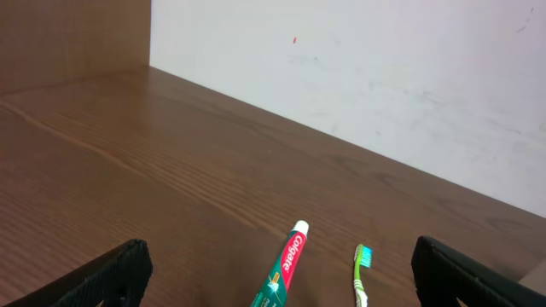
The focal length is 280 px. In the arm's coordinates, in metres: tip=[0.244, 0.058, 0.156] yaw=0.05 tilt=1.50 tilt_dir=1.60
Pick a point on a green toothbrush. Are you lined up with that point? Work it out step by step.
Green toothbrush: pixel (363, 254)
Where the gripper would land, going straight down: below the image
Offset right in the image ≈ 0.154 m
Offset up in the image ≈ 0.159 m
Image right, in the arm's axes = (cos(yaw), sin(yaw)) = (cos(0.05), sin(0.05)) = (0.999, 0.050)
Image up, in the arm's axes = (-sin(yaw), cos(yaw)) = (-0.050, 0.999)
Move = offset right × image right + offset up × image up = 0.154 × (0.999, 0.050) + 0.159 × (-0.050, 0.999) = (0.146, 0.167) m
Goal = tip + move = (0.244, 0.058) + (0.146, 0.167) = (0.390, 0.225) m
Length of the move = √(0.146² + 0.167²) = 0.222 m
Lined up (within 0.02 m)? 0.222 ≥ 0.02, so no
